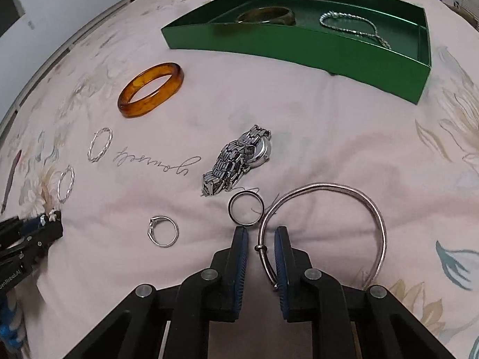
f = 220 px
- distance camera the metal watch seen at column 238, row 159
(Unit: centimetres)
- 12.3 cm
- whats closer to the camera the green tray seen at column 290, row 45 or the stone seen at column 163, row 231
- The stone
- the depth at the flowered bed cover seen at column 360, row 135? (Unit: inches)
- 4.6 in
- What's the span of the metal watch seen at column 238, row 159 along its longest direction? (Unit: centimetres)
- 5.3 cm
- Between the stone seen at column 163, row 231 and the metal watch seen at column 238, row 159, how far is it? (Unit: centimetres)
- 6.0 cm
